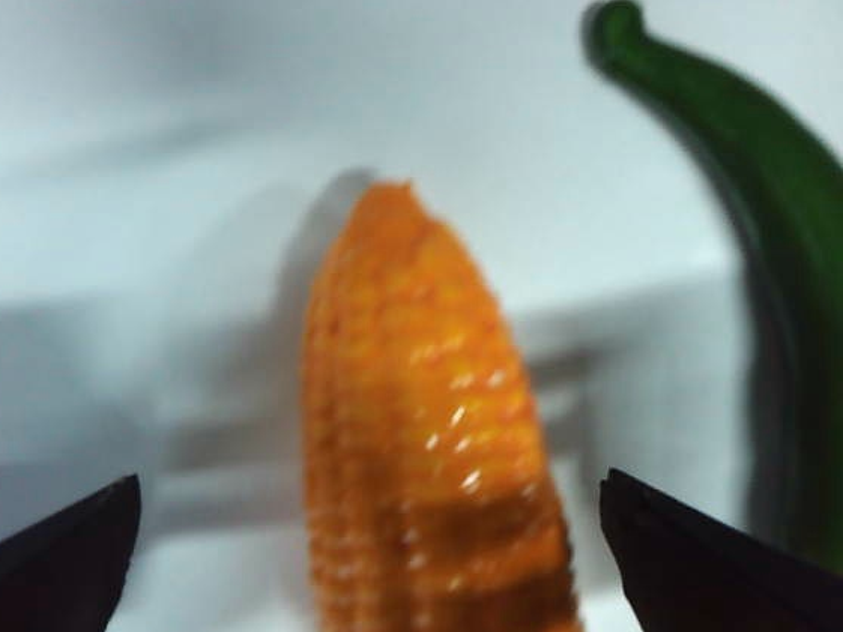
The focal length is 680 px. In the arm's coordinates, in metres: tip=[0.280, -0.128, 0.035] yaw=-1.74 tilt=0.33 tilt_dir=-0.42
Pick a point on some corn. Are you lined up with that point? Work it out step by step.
Corn: at (438, 509)
Where the gripper would land: (373, 496)
Error right in the picture: about 0.008 m
Error up in the picture: about 0.003 m
Picture right, in the arm's axes = (cos(yaw), sin(yaw)) = (cos(-1.74), sin(-1.74)) = (-0.168, -0.986)
Picture up, in the arm's axes = (-sin(yaw), cos(yaw)) = (0.986, -0.168)
Move = error right * picture right + error up * picture up = 0.008 * (-0.168, -0.986) + 0.003 * (0.986, -0.168) = (0.002, -0.008) m
Target = tip + move = (0.280, -0.128) + (0.002, -0.008) = (0.282, -0.136) m
Length of the move = sqrt(0.002^2 + (-0.008)^2) = 0.008 m
Lined up (within 0.02 m)? 0.008 < 0.02, so yes
